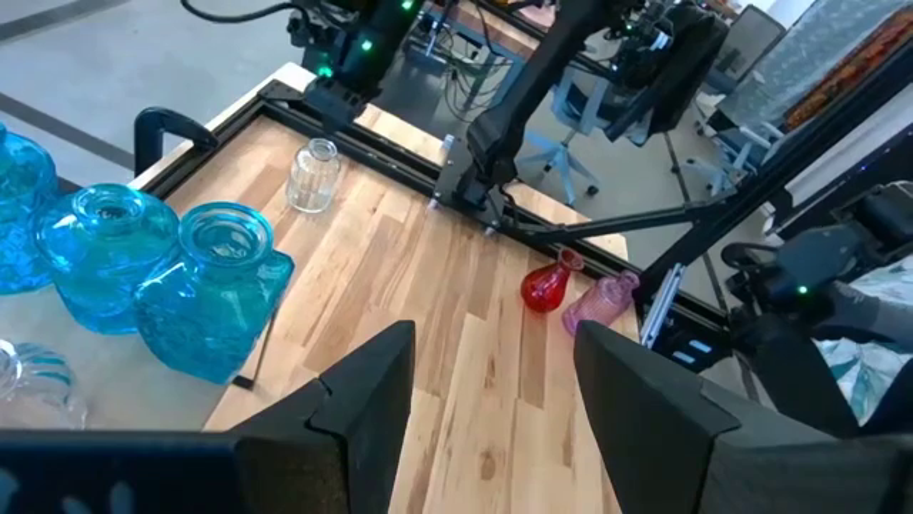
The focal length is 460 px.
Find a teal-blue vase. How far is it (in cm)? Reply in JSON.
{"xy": [26, 164], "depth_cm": 25.9}
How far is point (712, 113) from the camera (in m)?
4.875
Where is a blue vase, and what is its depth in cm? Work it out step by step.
Position in the image: (207, 301)
Opposite edges: (175, 264), (266, 323)
Apparent size = sqrt((266 - 175)^2 + (323 - 264)^2) = 108 px
Physical size: about 5.7 cm
Distance = focal length * physical size / apparent size = 460 * 5.7 / 108 = 24.3 cm
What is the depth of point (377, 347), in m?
0.087
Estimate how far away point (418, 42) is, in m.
2.621
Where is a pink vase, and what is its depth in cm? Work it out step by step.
Position in the image: (604, 301)
Opposite edges: (569, 333), (636, 274)
Apparent size = sqrt((636 - 569)^2 + (333 - 274)^2) = 89 px
Physical size: about 13.4 cm
Distance = focal length * physical size / apparent size = 460 * 13.4 / 89 = 69.3 cm
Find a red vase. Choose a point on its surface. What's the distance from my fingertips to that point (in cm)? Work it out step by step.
Where the fingertips would meet: pixel (502, 341), depth: about 11.0 cm
Red vase: pixel (544, 286), depth: about 70.5 cm
Forward = object depth - fingertip depth = 70.5 - 11.0 = 59.5 cm
Right of the fingertips: about 11.9 cm
Down from the fingertips: about 1.9 cm
Straight-line distance = sqrt(forward^2 + right^2 + down^2) = sqrt(59.5^2 + 11.9^2 + 1.9^2) = 60.7 cm
